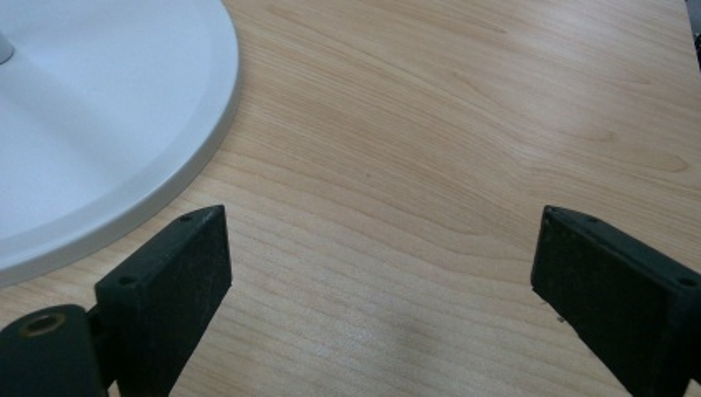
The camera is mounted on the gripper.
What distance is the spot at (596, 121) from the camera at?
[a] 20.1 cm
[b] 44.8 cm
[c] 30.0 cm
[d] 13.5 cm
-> a
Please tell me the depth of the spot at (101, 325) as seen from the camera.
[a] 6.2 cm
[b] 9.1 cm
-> a
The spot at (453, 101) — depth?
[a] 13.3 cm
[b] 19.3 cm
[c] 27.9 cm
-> b
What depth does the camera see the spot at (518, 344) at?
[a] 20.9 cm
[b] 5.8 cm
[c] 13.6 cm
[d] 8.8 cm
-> c
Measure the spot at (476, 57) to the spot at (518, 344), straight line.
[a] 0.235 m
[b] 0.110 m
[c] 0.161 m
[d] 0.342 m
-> c
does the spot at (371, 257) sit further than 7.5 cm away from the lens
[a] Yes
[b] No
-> a
